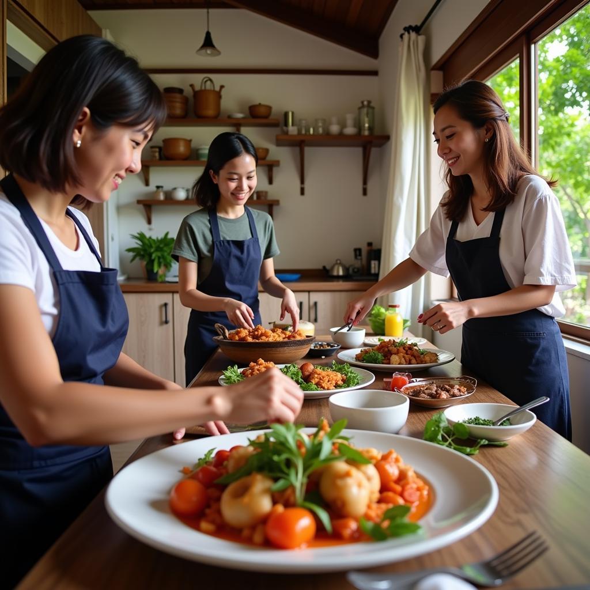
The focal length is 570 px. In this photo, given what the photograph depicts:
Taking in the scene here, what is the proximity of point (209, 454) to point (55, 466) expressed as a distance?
1.11 ft

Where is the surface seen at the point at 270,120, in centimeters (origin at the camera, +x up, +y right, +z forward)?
(147, -21, 483)

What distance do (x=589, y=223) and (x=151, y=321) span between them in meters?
3.20

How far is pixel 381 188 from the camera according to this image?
16.8ft

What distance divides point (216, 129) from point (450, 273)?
3.49 m

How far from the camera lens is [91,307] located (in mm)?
1113

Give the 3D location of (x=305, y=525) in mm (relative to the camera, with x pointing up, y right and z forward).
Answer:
(-267, 12, 663)

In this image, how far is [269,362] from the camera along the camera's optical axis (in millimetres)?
1644

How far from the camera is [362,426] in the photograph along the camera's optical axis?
111cm

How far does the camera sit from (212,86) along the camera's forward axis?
4.95 metres

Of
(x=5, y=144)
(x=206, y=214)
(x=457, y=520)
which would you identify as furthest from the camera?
(x=206, y=214)

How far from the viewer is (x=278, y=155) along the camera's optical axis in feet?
16.8

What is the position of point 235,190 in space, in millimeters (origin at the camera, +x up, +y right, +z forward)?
(461, -260, 2525)

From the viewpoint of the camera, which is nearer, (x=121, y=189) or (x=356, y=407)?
(x=356, y=407)

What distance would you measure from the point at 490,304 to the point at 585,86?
1.40 meters

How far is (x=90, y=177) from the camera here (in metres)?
1.08

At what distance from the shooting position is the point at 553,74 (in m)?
2.67

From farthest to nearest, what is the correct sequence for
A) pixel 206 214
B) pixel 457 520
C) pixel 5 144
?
pixel 206 214 → pixel 5 144 → pixel 457 520

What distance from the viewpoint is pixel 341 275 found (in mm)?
4973

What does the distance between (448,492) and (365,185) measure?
180 inches

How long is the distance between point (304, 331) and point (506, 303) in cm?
69

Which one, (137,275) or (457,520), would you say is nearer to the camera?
(457,520)
